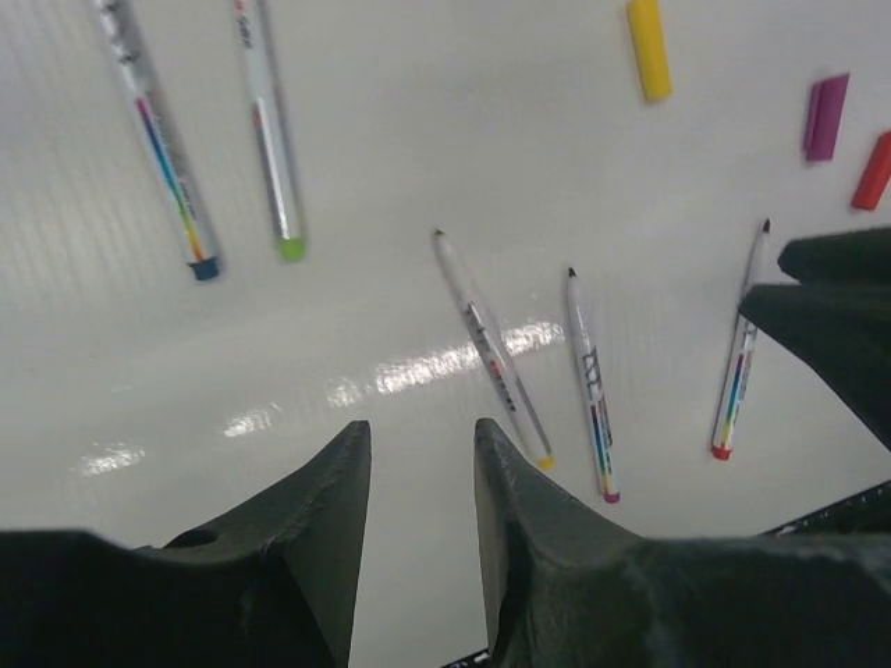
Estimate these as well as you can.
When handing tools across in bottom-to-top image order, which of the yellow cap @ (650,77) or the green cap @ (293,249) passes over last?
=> The yellow cap.
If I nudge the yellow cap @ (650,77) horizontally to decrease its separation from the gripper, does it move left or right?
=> Left.
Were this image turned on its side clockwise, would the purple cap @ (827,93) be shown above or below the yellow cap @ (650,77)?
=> Below.
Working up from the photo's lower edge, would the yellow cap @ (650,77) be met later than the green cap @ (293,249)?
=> Yes.
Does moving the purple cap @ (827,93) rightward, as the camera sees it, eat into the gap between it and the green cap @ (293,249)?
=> No.
